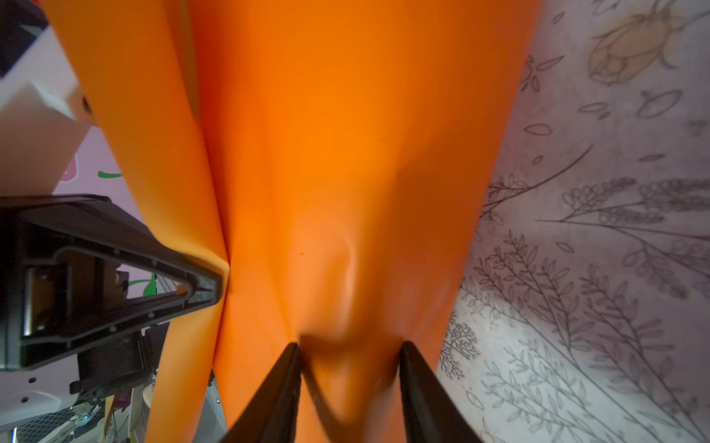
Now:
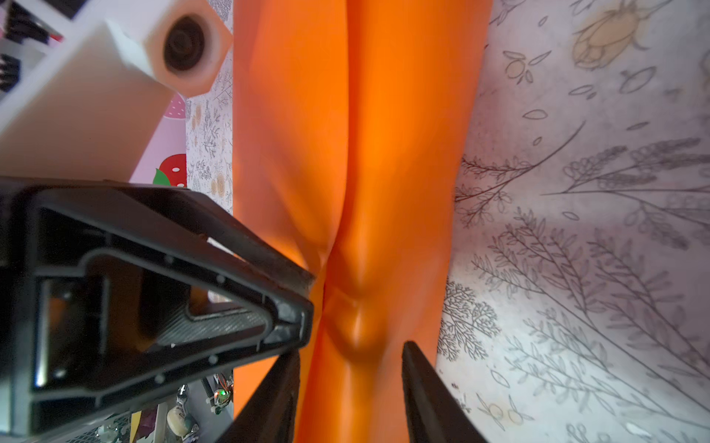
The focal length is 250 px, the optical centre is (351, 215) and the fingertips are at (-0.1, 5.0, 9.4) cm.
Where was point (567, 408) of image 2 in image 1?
[539, 438]
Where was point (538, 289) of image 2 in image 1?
[523, 318]
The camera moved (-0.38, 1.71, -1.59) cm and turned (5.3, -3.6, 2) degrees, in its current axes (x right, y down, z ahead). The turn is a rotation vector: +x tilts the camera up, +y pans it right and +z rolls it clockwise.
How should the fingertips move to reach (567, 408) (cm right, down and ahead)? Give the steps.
Same point in image 1: (539, 438)
Lens distortion: small
Corrected for the turn = (539, 438) rotated by (-5.3, 3.6, -2) degrees = (595, 490)
Shift in y = 490 - 408 = 82 px
Pixels from centre = 490 - 215 = 275 px
Depth = (focal length * move down - pixels from centre * move ahead) / shift = (250 * 1.71 - 275 * (-1.59)) / 82 = (427.5 - (-437.25)) / 82 = 864.75 / 82 = 10.5 cm
Right of the camera ~ 9.2 cm
Down from the camera ~ 7.7 cm
Offset = (right, down, depth) - fingertips = (9.2, 7.7, 10.5) - (-0.1, 5.0, 9.4) = (9.3, 2.7, 1.1) cm
Between the fingers? no
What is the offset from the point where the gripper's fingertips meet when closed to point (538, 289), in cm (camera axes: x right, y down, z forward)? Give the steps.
Same point in image 1: (523, 318)
Lens distortion: small
Corrected for the turn = (523, 318) rotated by (-5.3, 3.6, -2) degrees = (560, 345)
Shift in y = 345 - 289 = 56 px
Pixels from centre = 345 - 215 = 130 px
Depth = (focal length * move down - pixels from centre * move ahead) / shift = (250 * 1.71 - 130 * (-1.59)) / 56 = (427.5 - (-206.7)) / 56 = 634.2 / 56 = 11.3 cm
Right of the camera ~ 8.5 cm
Down from the camera ~ 3.1 cm
Offset = (right, down, depth) - fingertips = (8.5, 3.1, 11.3) - (-0.1, 5.0, 9.4) = (8.6, -1.9, 1.9) cm
Between the fingers? no
